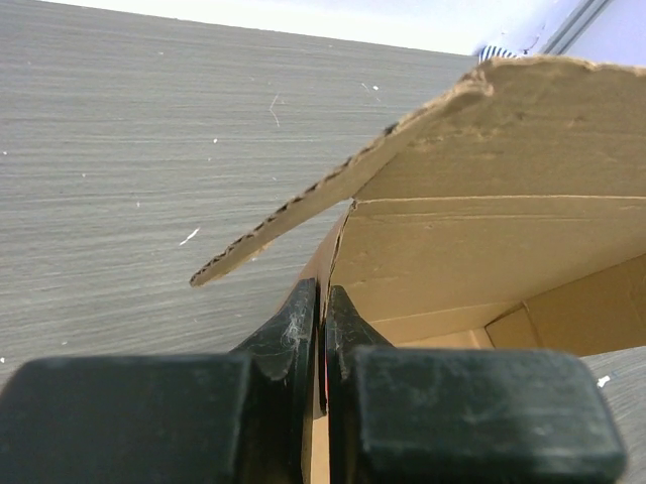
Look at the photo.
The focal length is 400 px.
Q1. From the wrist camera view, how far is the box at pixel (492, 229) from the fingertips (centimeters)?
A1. About 10.1 centimeters

